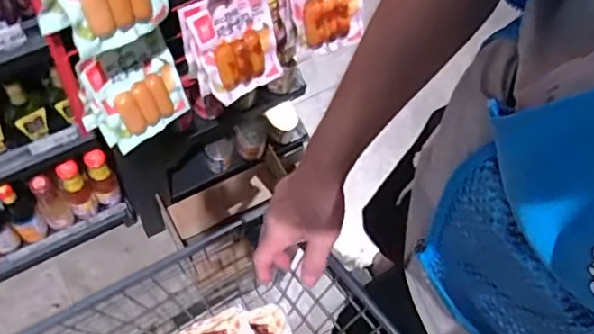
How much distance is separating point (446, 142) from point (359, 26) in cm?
52.2

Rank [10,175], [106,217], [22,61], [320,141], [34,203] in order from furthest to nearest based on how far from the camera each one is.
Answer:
[106,217]
[34,203]
[10,175]
[22,61]
[320,141]

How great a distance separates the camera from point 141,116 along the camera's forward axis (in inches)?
30.90

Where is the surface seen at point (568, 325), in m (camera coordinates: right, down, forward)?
(0.181, 0.107, 0.382)

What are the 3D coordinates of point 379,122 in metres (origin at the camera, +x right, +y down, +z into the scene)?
(0.074, -0.040, 0.521)

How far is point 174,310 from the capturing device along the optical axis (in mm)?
1329

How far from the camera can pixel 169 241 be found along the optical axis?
1446 millimetres

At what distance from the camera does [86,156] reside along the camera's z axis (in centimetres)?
109.6

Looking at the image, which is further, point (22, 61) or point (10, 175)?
point (10, 175)

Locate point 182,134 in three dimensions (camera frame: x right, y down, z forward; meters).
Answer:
(-0.244, -0.068, 1.156)

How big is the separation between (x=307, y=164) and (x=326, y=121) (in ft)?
0.15

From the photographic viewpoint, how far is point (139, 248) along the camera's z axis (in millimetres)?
1409

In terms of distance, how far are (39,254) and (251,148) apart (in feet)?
1.85

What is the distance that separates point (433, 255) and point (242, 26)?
1.588 ft

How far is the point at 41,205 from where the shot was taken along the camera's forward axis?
1.12 metres

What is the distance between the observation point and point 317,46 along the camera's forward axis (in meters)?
0.91

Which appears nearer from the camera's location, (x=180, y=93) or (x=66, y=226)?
(x=180, y=93)

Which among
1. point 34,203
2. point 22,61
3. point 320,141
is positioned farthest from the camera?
point 34,203

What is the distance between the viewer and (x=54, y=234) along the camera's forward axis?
1213 mm

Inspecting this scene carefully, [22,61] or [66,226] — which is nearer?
[22,61]

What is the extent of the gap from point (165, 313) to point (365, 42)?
102.9cm

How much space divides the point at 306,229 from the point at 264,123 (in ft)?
2.74

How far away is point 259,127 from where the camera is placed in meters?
1.34
